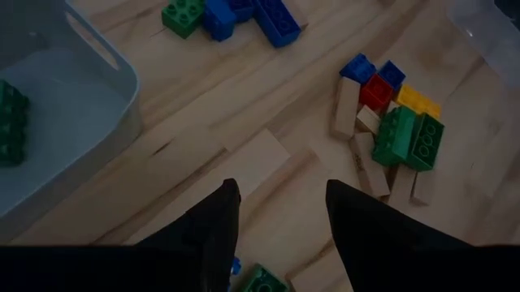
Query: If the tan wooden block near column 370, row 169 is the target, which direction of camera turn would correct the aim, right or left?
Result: right
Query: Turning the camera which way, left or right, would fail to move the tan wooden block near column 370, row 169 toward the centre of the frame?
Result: left
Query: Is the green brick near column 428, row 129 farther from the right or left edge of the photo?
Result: left
